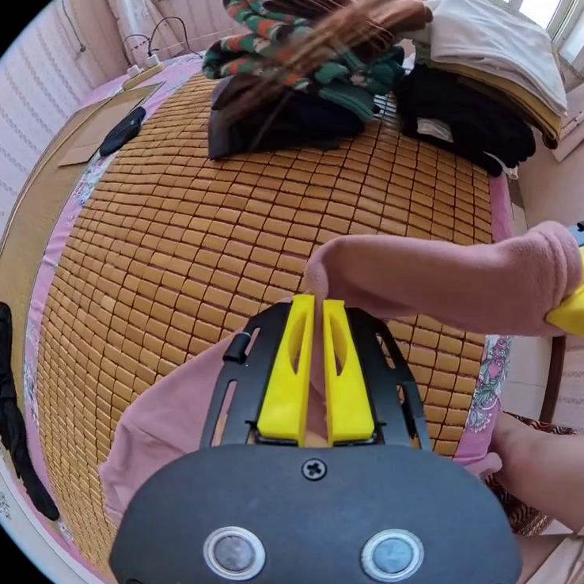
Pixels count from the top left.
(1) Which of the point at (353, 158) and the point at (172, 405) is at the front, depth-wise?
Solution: The point at (172, 405).
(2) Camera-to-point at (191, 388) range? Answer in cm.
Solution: Around 26.4 cm.
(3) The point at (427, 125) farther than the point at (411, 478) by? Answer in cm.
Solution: Around 24.1 cm.
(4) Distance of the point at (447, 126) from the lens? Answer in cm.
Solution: Around 26.9 cm.
